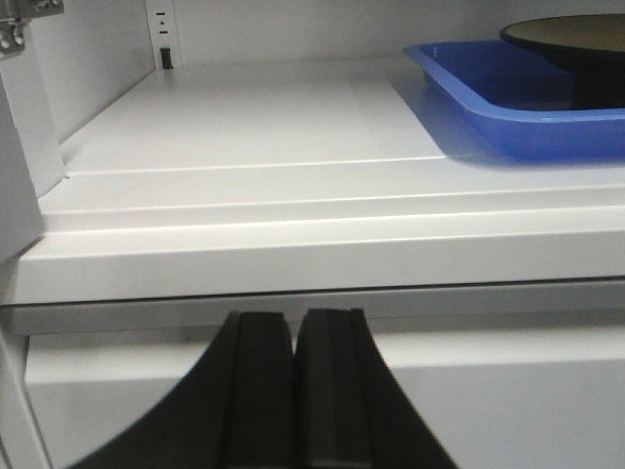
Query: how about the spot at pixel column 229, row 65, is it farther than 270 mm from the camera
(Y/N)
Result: Y
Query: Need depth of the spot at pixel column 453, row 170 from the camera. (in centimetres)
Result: The spot at pixel column 453, row 170 sits about 27.5 cm away.
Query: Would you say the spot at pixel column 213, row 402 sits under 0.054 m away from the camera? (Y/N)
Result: N
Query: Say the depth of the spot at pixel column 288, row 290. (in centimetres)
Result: Looks like 23.0 cm.
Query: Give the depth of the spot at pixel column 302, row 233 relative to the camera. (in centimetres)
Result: Around 23.1 cm.
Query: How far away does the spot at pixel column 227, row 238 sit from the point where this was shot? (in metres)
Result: The depth is 0.229 m.
